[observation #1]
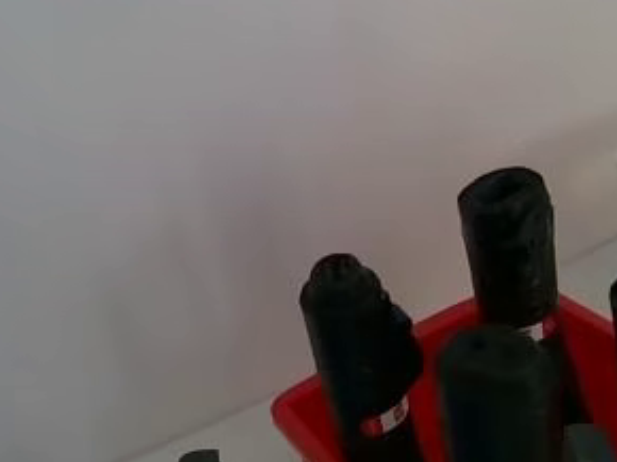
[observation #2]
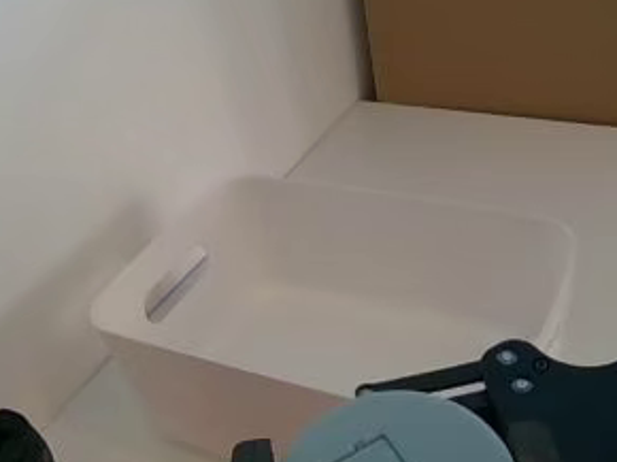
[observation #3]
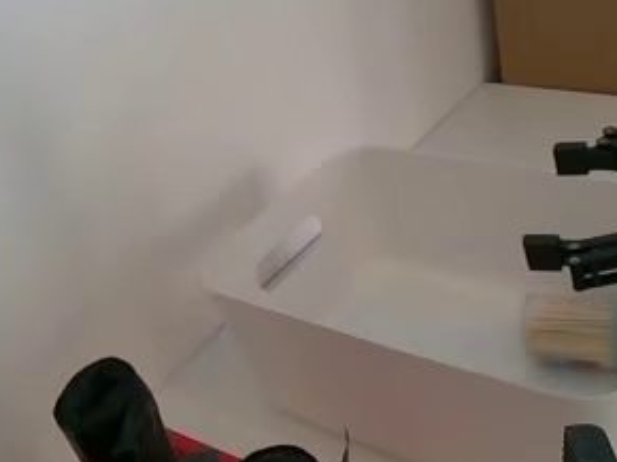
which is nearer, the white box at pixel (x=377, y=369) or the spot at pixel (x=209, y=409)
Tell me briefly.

The white box at pixel (x=377, y=369).

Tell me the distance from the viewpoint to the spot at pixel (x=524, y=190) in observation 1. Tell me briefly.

39.5 cm.

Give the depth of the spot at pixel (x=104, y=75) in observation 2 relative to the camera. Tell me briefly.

Close to 66.1 cm.

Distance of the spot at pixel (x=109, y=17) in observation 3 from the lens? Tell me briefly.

Close to 56.4 cm.

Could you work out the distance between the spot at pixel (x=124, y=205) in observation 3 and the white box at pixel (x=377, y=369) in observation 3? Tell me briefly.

They're about 22.9 cm apart.

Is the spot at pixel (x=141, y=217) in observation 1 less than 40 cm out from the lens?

no

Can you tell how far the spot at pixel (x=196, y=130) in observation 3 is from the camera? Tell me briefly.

Somewhere near 64.7 cm.

